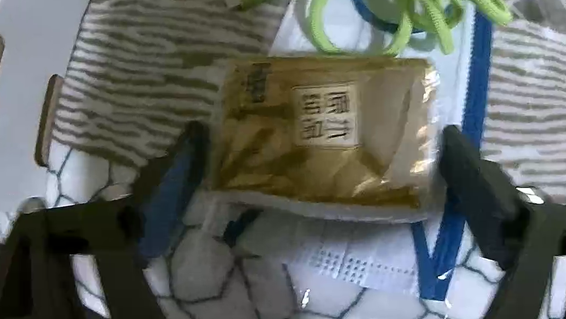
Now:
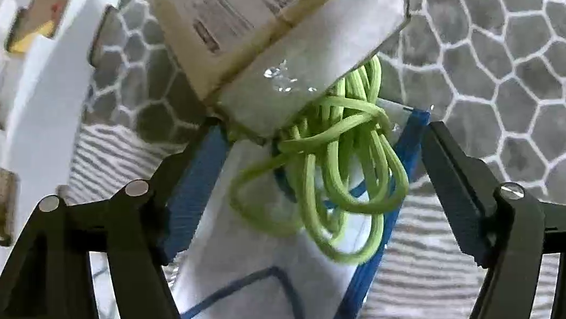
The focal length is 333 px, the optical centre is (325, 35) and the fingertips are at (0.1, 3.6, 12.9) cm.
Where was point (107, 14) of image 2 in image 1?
out of view
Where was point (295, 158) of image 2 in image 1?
out of view
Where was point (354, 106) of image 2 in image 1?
out of view
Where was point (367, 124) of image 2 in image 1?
out of view
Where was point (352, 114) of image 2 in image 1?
out of view
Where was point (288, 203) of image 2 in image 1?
[369, 27]
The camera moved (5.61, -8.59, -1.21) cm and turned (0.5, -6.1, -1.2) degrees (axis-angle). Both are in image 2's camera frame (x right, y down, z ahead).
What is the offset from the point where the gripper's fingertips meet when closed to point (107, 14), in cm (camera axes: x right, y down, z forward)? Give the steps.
Same point in image 1: out of view, so can't triangulate
Estimated depth ≈ 22.2 cm
Right of the camera ≈ -17.2 cm
Down from the camera ≈ -1.6 cm
Offset = (right, down, depth) - fingertips = (-17.2, -1.6, 22.2) - (0.1, 3.6, 12.9) = (-17.3, -5.2, 9.3) cm
Would closing now pinch that exact spot? no
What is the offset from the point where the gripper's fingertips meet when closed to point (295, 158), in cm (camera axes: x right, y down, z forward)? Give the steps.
Same point in image 1: out of view, so can't triangulate
Estimated depth ≈ 14.2 cm
Right of the camera ≈ -1.3 cm
Down from the camera ≈ 5.5 cm
Offset = (right, down, depth) - fingertips = (-1.3, 5.5, 14.2) - (0.1, 3.6, 12.9) = (-1.4, 1.9, 1.3) cm
Would closing now pinch that exact spot? no
